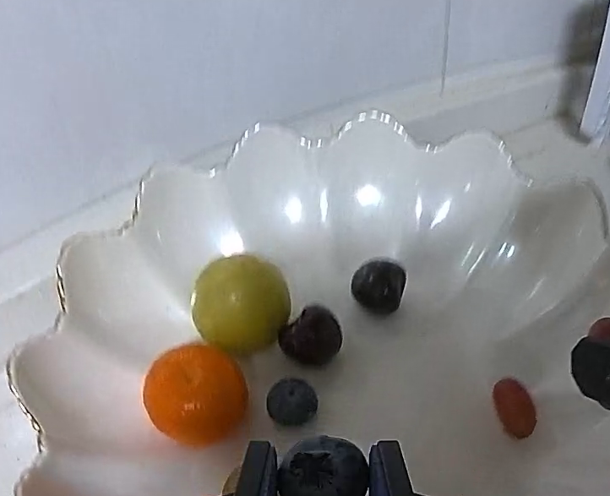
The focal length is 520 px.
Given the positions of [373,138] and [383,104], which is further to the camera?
[383,104]

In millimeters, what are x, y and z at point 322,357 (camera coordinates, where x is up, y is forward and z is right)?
(-51, 238, 8)

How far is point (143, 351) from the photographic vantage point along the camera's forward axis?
0.793 feet

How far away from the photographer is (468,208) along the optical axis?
0.905ft

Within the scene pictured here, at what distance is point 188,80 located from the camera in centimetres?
26.1

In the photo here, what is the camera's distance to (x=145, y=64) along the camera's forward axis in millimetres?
243

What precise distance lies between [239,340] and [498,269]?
0.14 m

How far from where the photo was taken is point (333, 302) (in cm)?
27.5

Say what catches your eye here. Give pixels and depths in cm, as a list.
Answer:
- white scalloped bowl (92, 258): 23.4 cm
- large blueberry (324, 480): 11.0 cm
- green fruit (242, 302): 23.5 cm
- small blueberry (292, 402): 21.9 cm
- red grape (514, 408): 20.8 cm

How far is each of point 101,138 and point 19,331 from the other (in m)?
0.12

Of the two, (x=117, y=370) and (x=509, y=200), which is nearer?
(x=117, y=370)

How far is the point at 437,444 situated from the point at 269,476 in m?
0.14

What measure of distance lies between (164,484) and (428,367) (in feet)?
0.44

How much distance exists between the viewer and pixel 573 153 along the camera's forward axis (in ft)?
1.26

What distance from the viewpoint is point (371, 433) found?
0.722 ft

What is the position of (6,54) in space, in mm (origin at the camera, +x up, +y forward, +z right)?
(93, 199, -135)

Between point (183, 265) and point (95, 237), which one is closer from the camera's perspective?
point (95, 237)

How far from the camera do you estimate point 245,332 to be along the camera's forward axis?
237 mm
